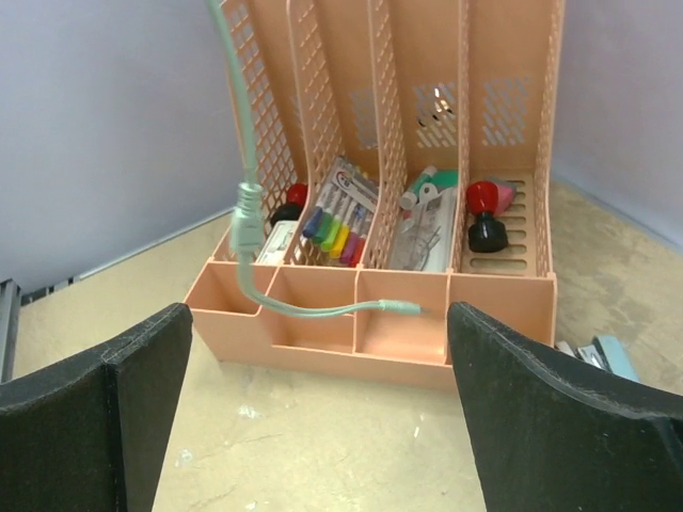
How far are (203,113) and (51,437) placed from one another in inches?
25.32

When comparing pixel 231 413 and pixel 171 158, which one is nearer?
pixel 231 413

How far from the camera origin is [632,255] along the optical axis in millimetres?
488

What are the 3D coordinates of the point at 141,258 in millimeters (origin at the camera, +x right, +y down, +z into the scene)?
(-287, 4, 651)

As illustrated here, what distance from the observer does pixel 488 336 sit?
0.380 ft

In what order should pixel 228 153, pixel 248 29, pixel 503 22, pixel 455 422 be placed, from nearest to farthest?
pixel 455 422, pixel 503 22, pixel 248 29, pixel 228 153

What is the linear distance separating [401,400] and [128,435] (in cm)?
34.9

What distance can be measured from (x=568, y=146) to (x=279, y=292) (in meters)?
0.405

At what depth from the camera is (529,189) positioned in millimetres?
582

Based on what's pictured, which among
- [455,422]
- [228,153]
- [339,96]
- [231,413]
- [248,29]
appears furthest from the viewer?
[228,153]

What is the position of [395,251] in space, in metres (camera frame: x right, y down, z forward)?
(0.061, -0.005, 0.536)

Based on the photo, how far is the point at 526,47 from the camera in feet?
1.613

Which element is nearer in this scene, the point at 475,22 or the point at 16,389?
the point at 16,389

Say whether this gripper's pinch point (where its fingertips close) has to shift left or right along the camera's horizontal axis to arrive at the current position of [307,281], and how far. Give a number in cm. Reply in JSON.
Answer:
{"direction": "left", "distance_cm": 2.5}

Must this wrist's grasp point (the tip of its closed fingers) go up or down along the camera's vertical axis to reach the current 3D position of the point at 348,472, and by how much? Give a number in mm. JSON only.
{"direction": "down", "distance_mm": 163}

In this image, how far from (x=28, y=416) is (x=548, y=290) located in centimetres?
37.9

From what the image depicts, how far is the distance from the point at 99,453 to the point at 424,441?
0.347m

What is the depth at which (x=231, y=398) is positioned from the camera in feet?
1.495

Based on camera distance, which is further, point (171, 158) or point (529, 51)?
point (171, 158)

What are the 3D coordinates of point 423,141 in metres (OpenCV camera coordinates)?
(0.105, -0.148, 0.607)

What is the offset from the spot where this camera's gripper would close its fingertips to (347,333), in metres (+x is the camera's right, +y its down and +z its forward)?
(0.013, 0.055, 0.285)

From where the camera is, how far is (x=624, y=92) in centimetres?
47.9

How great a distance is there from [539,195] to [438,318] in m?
0.183

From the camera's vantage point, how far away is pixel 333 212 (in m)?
0.521

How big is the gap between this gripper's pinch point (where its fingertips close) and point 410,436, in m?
0.289

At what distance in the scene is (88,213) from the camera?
2.159 ft

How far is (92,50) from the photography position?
1.809 feet
